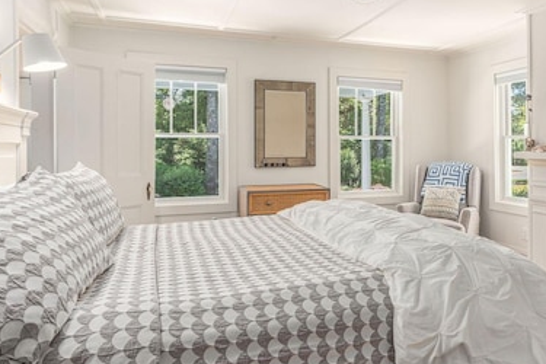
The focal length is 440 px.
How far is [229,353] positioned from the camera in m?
1.33

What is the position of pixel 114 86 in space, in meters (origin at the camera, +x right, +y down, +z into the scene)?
(-1.30, -0.81, 3.90)

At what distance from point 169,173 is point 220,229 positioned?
2.39 meters

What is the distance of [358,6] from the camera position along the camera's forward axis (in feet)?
11.8

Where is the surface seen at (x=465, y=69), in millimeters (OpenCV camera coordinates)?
(2315, -1356, 4947)

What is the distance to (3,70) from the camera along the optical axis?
2.82 m

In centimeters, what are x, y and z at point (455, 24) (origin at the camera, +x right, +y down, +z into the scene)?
(175, -152, 394)

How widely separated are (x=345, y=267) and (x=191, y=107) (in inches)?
138

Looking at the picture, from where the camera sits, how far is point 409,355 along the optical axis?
55.0 inches

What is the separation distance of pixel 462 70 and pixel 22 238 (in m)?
4.95

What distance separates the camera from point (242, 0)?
3572mm

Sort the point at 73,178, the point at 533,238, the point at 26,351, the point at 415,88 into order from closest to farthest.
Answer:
the point at 26,351 → the point at 73,178 → the point at 533,238 → the point at 415,88

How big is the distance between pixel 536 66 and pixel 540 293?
8.69 feet

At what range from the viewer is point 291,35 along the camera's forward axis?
464 centimetres

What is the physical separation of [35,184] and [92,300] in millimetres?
617

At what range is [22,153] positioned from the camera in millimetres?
3036

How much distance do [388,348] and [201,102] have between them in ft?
12.5

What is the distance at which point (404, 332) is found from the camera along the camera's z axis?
1408 mm

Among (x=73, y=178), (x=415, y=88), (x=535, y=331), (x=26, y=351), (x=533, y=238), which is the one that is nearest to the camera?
(x=26, y=351)

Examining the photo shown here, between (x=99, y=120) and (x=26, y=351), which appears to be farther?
(x=99, y=120)

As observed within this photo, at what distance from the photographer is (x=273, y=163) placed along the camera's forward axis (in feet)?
15.9

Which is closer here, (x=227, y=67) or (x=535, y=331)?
(x=535, y=331)

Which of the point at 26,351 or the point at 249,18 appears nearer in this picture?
the point at 26,351
